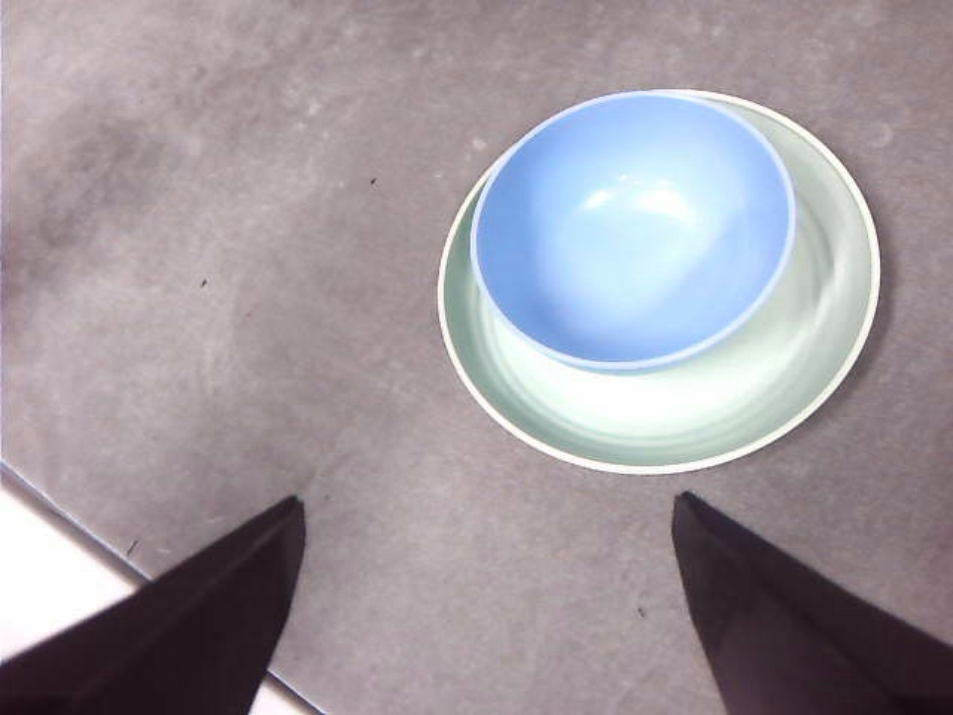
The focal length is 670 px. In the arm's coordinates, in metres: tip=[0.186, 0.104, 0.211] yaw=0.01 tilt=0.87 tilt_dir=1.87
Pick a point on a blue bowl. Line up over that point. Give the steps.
Blue bowl: pixel (633, 222)
Going straight down, the gripper lands at: (625, 613)
Gap right in the picture ≈ 0.020 m
Gap up in the picture ≈ 0.195 m
Picture right, in the arm's axes = (cos(yaw), sin(yaw)) = (cos(0.01), sin(0.01)) = (1.000, 0.010)
Picture up, in the arm's axes = (-sin(yaw), cos(yaw)) = (-0.010, 1.000)
Move = gap right × picture right + gap up × picture up = 0.020 × (1.000, 0.010) + 0.195 × (-0.010, 1.000) = (0.018, 0.195) m
Goal = tip + move = (0.186, 0.104) + (0.018, 0.195) = (0.204, 0.299) m
Distance to move = √(0.018² + 0.195²) = 0.196 m
Lined up already (within 0.02 m)? 0.196 ≥ 0.02, so no
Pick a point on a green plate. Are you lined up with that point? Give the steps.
Green plate: pixel (773, 386)
Going straight down, the gripper lands at: (625, 613)
Gap right in the picture ≈ 0.074 m
Gap up in the picture ≈ 0.093 m
Picture right, in the arm's axes = (cos(yaw), sin(yaw)) = (cos(0.01), sin(0.01)) = (1.000, 0.010)
Picture up, in the arm's axes = (-sin(yaw), cos(yaw)) = (-0.010, 1.000)
Move = gap right × picture right + gap up × picture up = 0.074 × (1.000, 0.010) + 0.093 × (-0.010, 1.000) = (0.073, 0.094) m
Goal = tip + move = (0.186, 0.104) + (0.073, 0.094) = (0.259, 0.198) m
Distance to move = √(0.073² + 0.094²) = 0.119 m
Lined up (within 0.02 m)? 0.119 ≥ 0.02, so no
